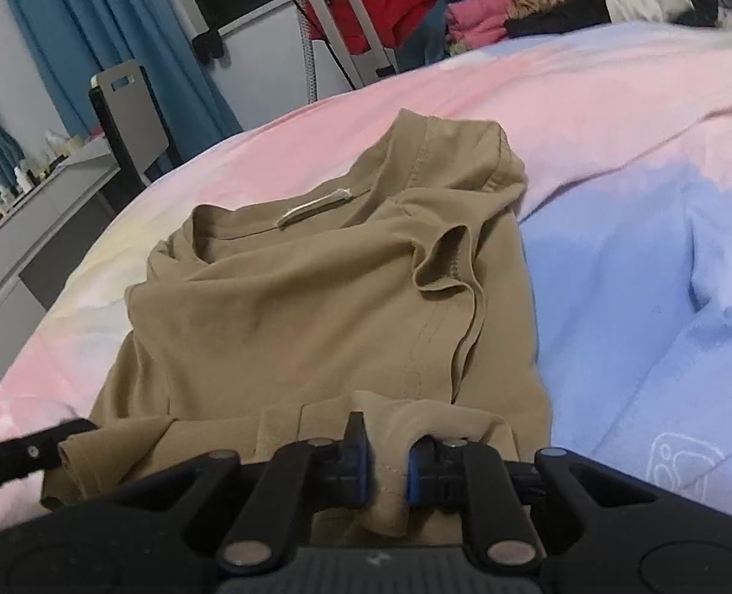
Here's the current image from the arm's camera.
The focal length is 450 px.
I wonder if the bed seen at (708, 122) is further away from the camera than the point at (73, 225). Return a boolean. False
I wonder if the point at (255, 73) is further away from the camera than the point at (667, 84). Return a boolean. True
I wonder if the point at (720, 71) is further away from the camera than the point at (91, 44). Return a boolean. False
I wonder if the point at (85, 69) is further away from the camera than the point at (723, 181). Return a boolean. True
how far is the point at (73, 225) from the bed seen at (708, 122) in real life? approx 78.3 inches
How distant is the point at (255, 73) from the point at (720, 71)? Close to 63.3 inches.
